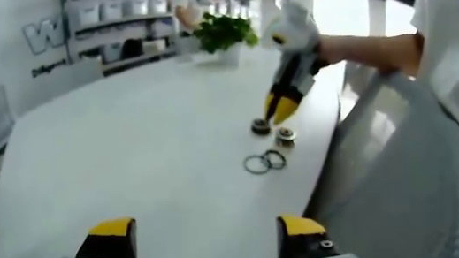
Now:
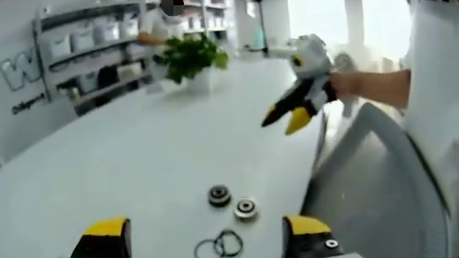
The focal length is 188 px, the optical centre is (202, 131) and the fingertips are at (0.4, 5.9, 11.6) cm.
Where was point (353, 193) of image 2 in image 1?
[373, 148]
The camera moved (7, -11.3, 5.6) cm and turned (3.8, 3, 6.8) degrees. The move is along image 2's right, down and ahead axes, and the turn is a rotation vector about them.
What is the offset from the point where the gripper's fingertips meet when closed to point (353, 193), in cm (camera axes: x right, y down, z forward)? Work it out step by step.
Same point in image 1: (373, 148)
Lens distortion: too large to triangulate
Depth ~ 20.3 cm
Right of the camera ~ 22.6 cm
Down from the camera ~ 9.2 cm
Offset = (right, down, depth) - fingertips = (22.6, 9.2, 20.3) - (0.4, 5.9, 11.6) = (22.2, 3.3, 8.7) cm
Between the fingers? no
